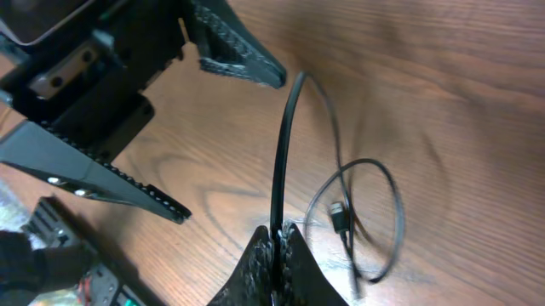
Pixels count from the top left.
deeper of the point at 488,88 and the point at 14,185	point at 14,185
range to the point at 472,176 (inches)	10.4
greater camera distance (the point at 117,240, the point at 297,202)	point at 117,240
